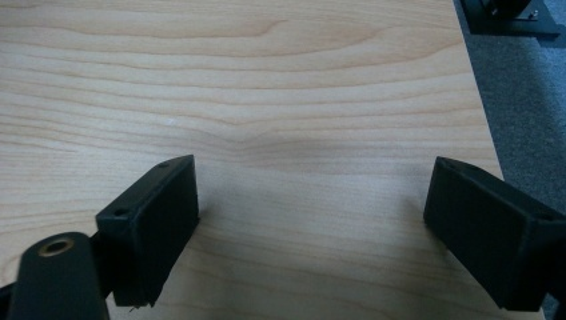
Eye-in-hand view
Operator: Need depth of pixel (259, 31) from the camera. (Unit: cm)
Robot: Approx. 15 cm
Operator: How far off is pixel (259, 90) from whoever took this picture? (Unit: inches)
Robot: Approx. 5 in
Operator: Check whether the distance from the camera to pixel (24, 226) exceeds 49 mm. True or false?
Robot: True
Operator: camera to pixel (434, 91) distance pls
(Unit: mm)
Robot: Approx. 127 mm
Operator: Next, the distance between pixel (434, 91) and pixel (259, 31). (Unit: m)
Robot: Approx. 0.09 m
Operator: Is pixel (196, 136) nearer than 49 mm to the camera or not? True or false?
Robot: False
